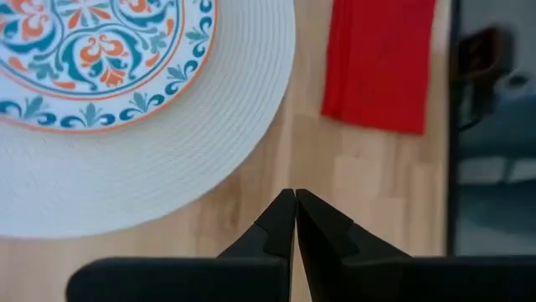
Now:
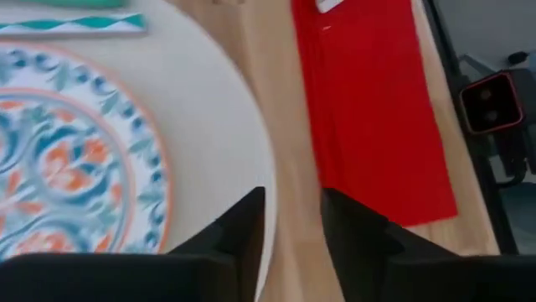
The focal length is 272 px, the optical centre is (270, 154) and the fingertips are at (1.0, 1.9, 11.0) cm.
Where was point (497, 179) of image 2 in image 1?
[461, 123]
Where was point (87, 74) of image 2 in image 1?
out of view
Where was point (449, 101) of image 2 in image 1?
[445, 57]
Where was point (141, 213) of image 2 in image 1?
[186, 45]
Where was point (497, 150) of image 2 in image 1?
[470, 96]
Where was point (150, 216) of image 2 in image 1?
[193, 49]
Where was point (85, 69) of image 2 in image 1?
out of view
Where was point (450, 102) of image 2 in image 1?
[446, 57]
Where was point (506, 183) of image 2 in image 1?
[467, 125]
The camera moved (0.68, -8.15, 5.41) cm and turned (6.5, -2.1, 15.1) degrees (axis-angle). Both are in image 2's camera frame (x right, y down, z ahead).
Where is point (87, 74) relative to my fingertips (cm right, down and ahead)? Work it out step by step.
Match in image 1: out of view, so can't triangulate
Depth by eye ≈ 18.3 cm
Right of the camera = (x - centre x) × depth / focal length = (87 - 270) × 18.3 / 272 = -12.3 cm
Down from the camera = (y - centre y) × depth / focal length = (74 - 154) × 18.3 / 272 = -5.4 cm
From the fingertips = (right, down, depth) - fingertips = (-12.3, -5.4, 18.3) - (1.0, 1.9, 11.0) = (-13.3, -7.3, 7.3) cm
Would closing now pinch that exact spot? no
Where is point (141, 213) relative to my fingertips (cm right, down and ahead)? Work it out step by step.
Match in image 1: (186, 45)
Lens distortion: small
With the camera's turn undone = (186, 45) rotated by (-6.5, 2.1, -15.1) degrees = (179, 103)
Disparity in y = 103 - 213 = -110 px
Pixels from centre = 103 - 154 = -51 px
Depth = (focal length × move down - pixels from centre × move ahead) / disparity = (272 × (-8.15) - (-51) × 5.41) / (-110) = (-2216.8 - (-275.91)) / (-110) = -1940.89 / (-110) = 17.6 cm
Right of the camera = (x - centre x) × depth / focal length = (141 - 270) × 17.6 / 272 = -8.3 cm
Down from the camera = (y - centre y) × depth / focal length = (213 - 154) × 17.6 / 272 = 3.8 cm
From the fingertips = (right, down, depth) - fingertips = (-8.3, 3.8, 17.6) - (1.0, 1.9, 11.0) = (-9.3, 1.9, 6.6) cm
Would closing now pinch that exact spot? no
